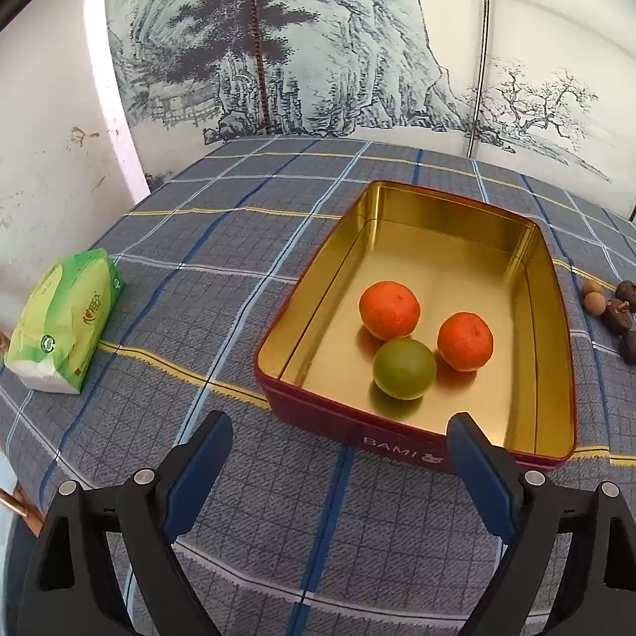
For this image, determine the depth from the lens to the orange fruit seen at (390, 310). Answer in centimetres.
It's about 18.9 cm away.
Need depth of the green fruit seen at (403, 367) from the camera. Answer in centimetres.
Roughly 16.4 cm.
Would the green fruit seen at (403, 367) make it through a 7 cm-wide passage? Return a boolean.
True
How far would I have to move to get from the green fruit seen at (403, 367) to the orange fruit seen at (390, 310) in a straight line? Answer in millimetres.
Close to 42 mm.
